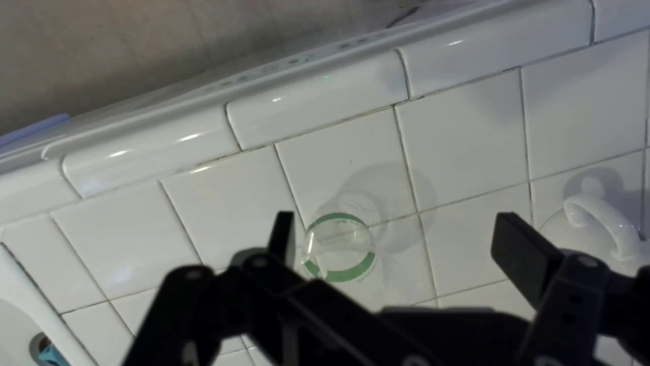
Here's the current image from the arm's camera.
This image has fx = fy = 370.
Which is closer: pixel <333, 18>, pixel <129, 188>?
Pixel <129, 188>
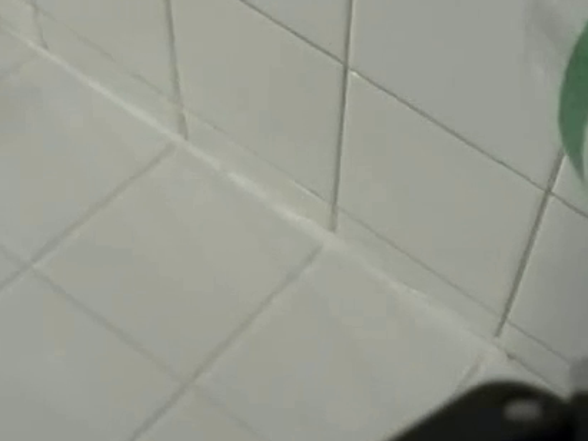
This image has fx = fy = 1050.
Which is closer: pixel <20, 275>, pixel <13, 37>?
Pixel <20, 275>
